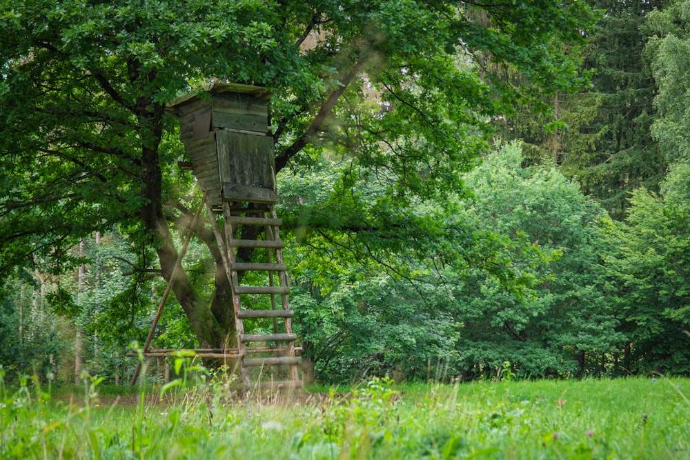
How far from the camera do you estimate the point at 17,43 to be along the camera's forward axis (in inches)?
648

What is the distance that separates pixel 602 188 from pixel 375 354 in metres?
19.4

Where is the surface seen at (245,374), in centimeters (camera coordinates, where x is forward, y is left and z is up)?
(1568, 119, -174)

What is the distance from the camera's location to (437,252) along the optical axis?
22.4 metres

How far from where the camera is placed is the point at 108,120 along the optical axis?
19.7 meters

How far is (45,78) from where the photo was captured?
1947 centimetres

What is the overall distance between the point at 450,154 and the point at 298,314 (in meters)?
16.7

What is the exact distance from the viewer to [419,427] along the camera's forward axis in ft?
23.5

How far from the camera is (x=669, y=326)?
44812 mm

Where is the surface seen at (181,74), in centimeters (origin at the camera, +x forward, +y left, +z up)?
(1609, 202, 191)

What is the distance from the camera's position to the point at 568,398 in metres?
17.7

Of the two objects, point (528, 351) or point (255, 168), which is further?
point (528, 351)

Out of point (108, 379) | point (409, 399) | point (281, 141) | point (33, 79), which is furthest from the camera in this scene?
point (108, 379)

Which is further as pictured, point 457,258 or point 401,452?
point 457,258

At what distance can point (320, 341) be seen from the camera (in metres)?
40.5

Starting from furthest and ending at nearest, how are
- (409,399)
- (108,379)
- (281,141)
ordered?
(108,379), (281,141), (409,399)

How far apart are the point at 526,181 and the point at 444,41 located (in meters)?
29.6

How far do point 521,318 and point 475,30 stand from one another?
2604 centimetres

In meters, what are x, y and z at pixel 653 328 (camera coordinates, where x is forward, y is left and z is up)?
(44.16, -10.40, -3.33)

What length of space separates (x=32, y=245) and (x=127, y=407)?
28.9ft

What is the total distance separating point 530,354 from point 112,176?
27.3m

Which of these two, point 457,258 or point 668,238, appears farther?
point 668,238

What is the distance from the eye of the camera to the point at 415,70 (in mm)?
22203
